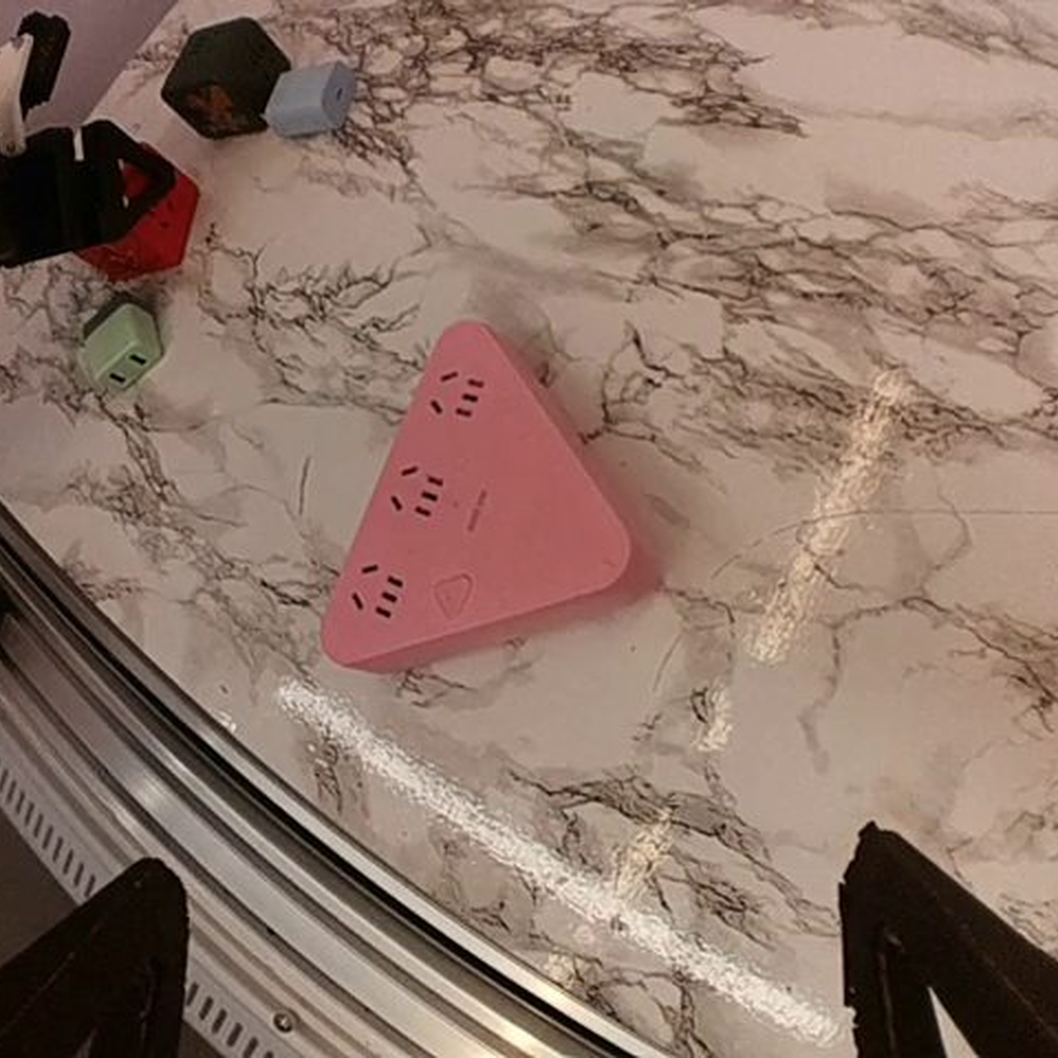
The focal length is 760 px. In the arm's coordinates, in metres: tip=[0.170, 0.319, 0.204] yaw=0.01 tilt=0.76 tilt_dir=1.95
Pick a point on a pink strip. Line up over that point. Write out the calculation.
Pink strip: at (472, 497)
Spot straight below the gripper: (666, 776)
Error right in the image ~ -0.063 m
Error up in the image ~ 0.106 m
Image right, in the arm's axes = (cos(yaw), sin(yaw)) = (cos(0.01), sin(0.01)) = (1.000, 0.010)
Image up, in the arm's axes = (-sin(yaw), cos(yaw)) = (-0.010, 1.000)
Move = error right * image right + error up * image up = -0.063 * (1.000, 0.010) + 0.106 * (-0.010, 1.000) = (-0.064, 0.105) m
New position = tip + move = (0.170, 0.319) + (-0.064, 0.105) = (0.106, 0.424) m
Length of the move = sqrt((-0.064)**2 + 0.105**2) = 0.123 m
Lined up before the move (within 0.02 m)? 0.123 >= 0.02, so no
